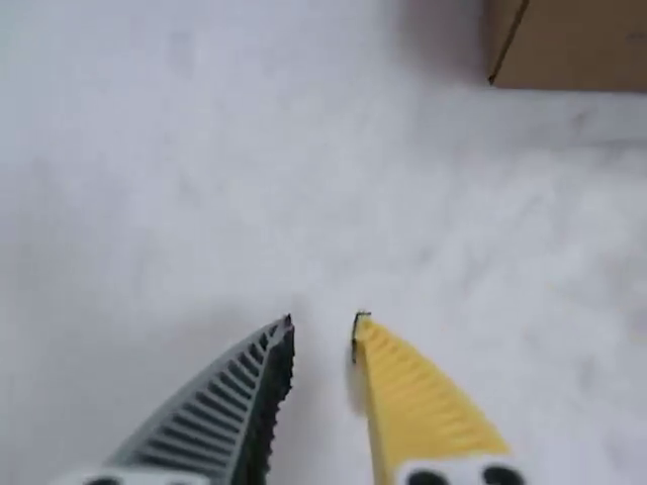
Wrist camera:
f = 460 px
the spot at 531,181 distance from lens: 6.2 in.
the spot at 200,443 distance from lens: 3.3 in.
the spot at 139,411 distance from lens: 5.9 in.
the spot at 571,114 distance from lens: 6.4 in.
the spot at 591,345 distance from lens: 5.6 in.
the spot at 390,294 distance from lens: 6.0 in.
